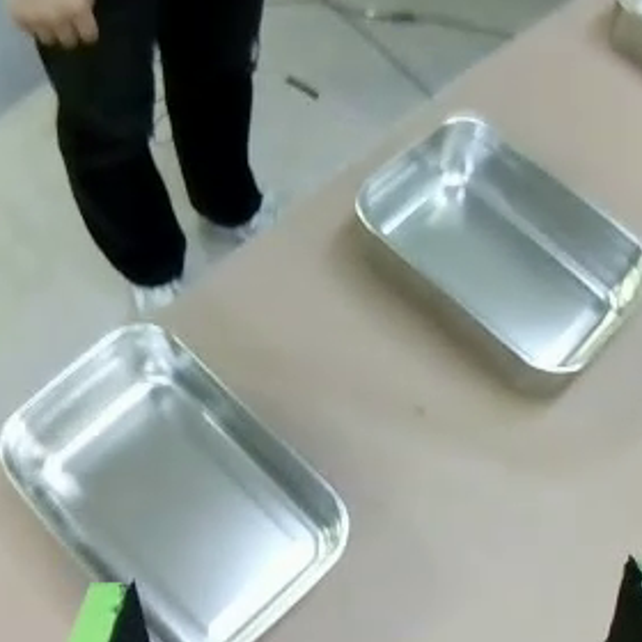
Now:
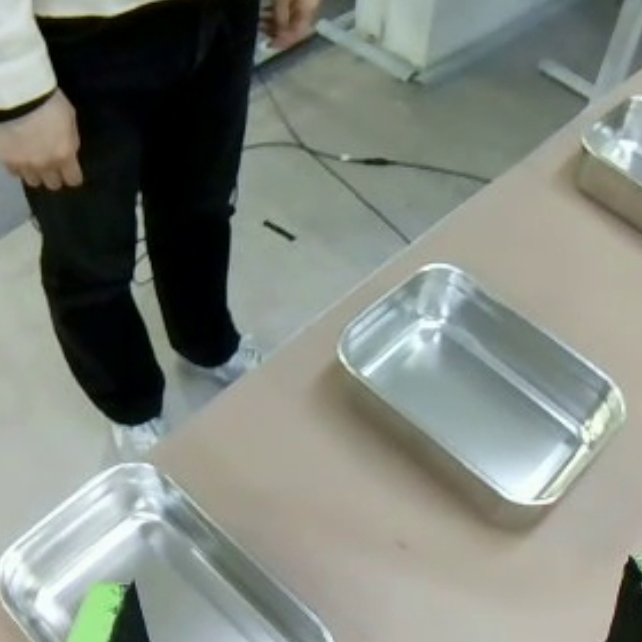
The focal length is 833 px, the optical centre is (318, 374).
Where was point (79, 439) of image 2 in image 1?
[99, 301]
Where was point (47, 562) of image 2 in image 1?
[53, 429]
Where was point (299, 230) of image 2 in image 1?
[323, 87]
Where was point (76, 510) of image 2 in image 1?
[83, 374]
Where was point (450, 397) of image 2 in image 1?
[473, 257]
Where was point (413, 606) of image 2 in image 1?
[431, 474]
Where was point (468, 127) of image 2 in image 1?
out of view
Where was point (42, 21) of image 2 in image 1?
out of view
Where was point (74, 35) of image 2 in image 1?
out of view
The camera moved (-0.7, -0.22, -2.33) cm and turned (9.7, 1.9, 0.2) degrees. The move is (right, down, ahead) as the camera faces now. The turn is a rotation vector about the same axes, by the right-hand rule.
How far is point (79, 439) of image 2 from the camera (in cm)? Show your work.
Same point in image 1: (99, 301)
Lens distortion: too large to triangulate
Estimated depth ≈ 159.3 cm
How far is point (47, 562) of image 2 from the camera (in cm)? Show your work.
Same point in image 1: (53, 429)
Lens distortion: too large to triangulate
Estimated depth ≈ 47.0 cm
